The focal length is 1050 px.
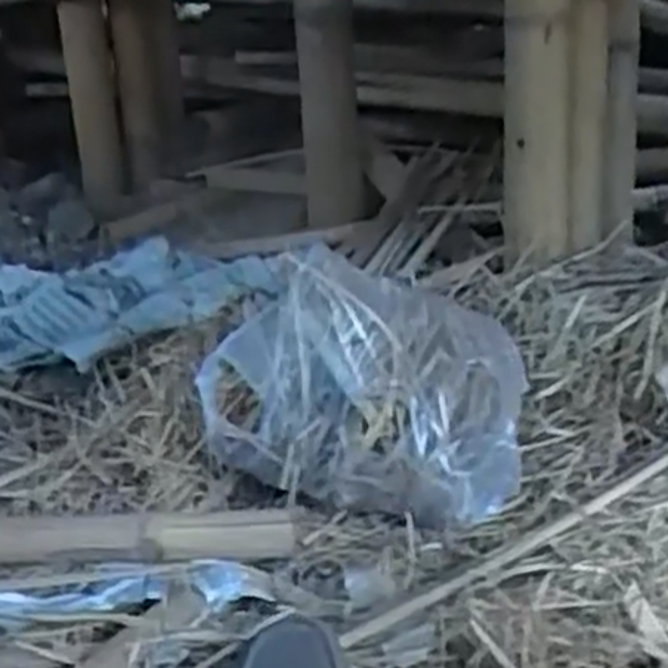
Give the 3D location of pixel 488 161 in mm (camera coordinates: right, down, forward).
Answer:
(279, -312, 1911)

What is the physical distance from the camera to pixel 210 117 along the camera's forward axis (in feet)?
7.61

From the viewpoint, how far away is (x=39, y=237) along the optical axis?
1848 millimetres

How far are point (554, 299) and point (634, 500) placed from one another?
1.138 feet

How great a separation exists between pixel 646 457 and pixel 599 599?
0.21 m

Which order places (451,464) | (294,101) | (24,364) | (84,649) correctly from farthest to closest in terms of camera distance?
(294,101)
(24,364)
(451,464)
(84,649)

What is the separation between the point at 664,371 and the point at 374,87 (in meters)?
0.98

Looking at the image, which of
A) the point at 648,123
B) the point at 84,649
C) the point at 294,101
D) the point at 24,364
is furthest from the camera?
the point at 294,101

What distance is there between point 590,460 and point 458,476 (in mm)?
166

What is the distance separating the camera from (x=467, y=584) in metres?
0.88

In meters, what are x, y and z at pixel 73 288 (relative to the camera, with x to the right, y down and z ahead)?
(-0.369, -0.064, 1.472)

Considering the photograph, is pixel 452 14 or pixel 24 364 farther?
pixel 452 14

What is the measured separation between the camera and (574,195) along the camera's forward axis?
1.40 m

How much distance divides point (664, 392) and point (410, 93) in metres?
0.99

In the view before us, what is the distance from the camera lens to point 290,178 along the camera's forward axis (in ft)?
6.89

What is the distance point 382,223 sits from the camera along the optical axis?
1765 mm

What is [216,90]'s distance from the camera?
2.26 meters

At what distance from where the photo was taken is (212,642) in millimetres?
842

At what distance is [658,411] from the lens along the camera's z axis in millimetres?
1101

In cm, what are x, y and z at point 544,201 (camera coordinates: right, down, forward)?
(28.1, -17.7, 141.7)

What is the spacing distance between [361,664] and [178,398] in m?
0.34

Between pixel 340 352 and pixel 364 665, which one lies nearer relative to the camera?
pixel 364 665

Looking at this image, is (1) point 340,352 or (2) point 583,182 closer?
(1) point 340,352
